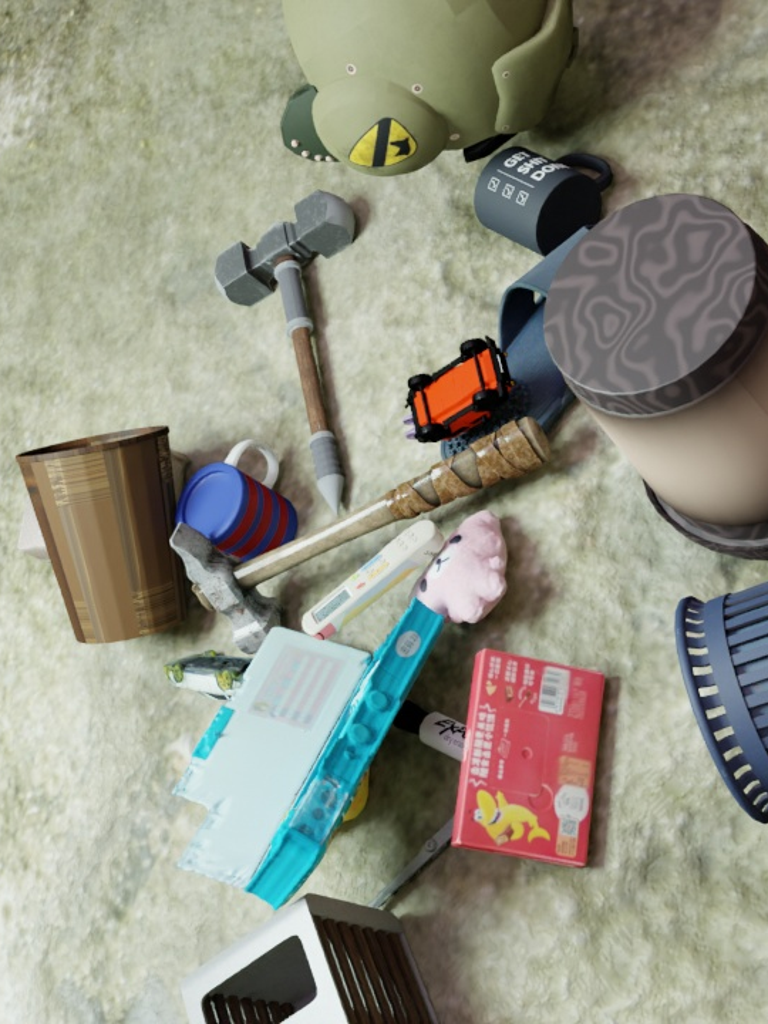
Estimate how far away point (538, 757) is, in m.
0.87
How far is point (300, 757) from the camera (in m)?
0.89
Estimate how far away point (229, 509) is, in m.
1.09
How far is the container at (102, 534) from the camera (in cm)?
113.5
